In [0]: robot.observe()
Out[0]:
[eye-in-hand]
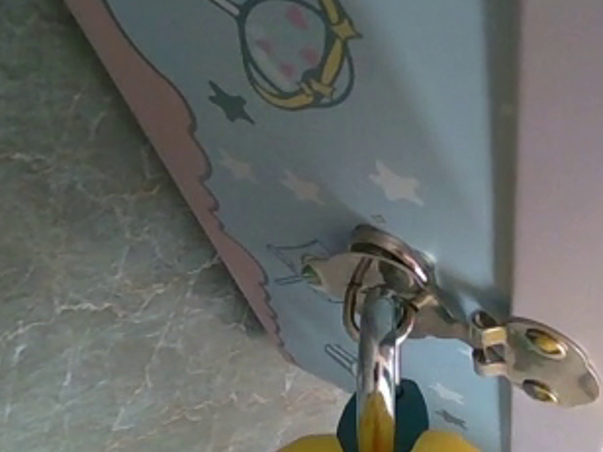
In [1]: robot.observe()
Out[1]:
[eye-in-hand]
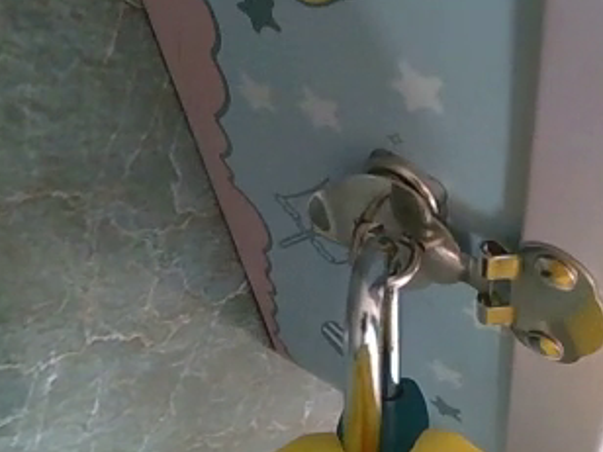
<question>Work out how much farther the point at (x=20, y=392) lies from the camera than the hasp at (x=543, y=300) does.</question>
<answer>33 mm</answer>
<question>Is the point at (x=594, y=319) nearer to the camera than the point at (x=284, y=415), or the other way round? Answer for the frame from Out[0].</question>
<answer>the point at (x=594, y=319)</answer>
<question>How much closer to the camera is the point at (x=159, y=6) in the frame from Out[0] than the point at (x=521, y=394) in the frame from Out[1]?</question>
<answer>23 mm</answer>
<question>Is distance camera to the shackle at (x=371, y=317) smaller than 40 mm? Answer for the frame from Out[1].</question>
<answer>no</answer>
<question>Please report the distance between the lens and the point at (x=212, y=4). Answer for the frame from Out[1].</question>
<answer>92 mm</answer>
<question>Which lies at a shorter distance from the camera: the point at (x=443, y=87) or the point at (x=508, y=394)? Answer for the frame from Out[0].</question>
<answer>the point at (x=443, y=87)</answer>
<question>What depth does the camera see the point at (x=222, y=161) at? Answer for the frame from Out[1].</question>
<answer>122 mm</answer>
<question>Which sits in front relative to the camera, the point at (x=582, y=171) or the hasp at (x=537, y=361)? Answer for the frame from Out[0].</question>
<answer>the point at (x=582, y=171)</answer>
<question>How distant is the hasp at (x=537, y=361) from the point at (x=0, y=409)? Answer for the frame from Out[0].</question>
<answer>81 mm</answer>
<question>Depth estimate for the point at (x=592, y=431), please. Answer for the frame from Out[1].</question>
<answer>104 mm</answer>
